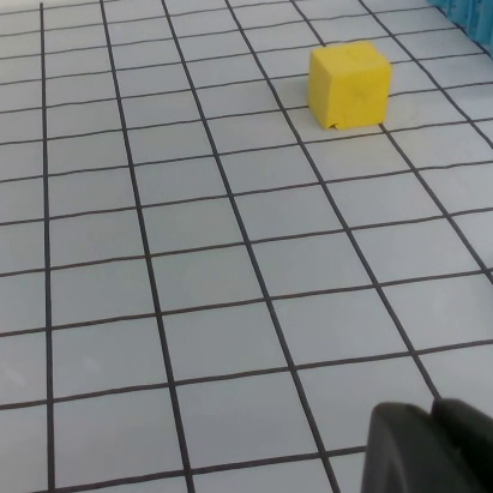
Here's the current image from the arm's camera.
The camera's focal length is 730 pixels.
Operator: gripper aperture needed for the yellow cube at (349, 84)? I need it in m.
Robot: Approximately 0.050 meters.
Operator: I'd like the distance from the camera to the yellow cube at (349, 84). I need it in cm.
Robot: Approximately 43.0 centimeters.
